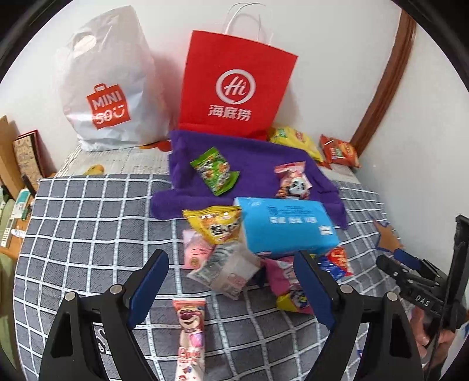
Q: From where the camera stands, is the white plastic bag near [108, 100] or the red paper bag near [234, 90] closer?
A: the white plastic bag
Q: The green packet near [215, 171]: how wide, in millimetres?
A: 54 mm
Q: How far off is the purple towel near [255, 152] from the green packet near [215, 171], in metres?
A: 0.169 m
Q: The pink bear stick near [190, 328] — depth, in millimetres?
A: 148 mm
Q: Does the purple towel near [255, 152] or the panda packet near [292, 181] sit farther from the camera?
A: the purple towel
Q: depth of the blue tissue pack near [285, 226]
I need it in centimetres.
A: 22.6 cm
